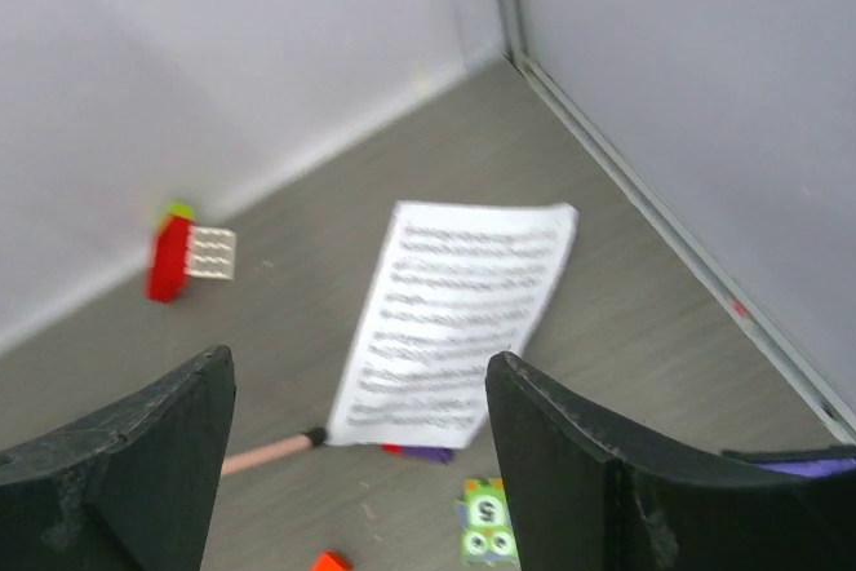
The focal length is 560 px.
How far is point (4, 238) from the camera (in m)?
0.708
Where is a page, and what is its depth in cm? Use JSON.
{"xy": [474, 259], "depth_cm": 61.3}
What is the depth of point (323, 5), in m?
0.619
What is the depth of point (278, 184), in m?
0.769
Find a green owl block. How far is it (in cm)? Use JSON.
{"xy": [488, 547], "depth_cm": 47.1}
